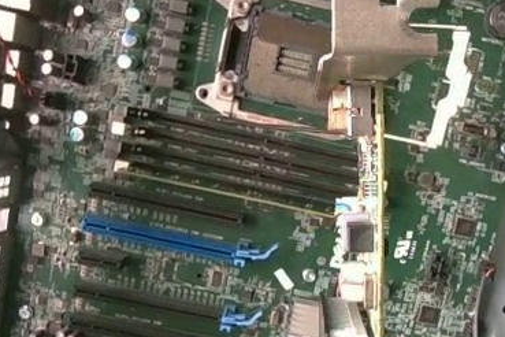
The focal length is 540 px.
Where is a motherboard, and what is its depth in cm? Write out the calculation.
Location: (218, 185)
Edge pixels: (29, 113), (503, 212)
Span in pixels = sqrt((503 - 29)**2 + (212 - 113)**2) = 484 px
Real span ~ 28.3 cm
Depth = focal length * real span / span in pixels = 540 * 28.3 / 484 = 31.6 cm
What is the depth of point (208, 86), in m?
0.31
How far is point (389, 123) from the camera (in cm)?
31.8
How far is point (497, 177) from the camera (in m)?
0.33
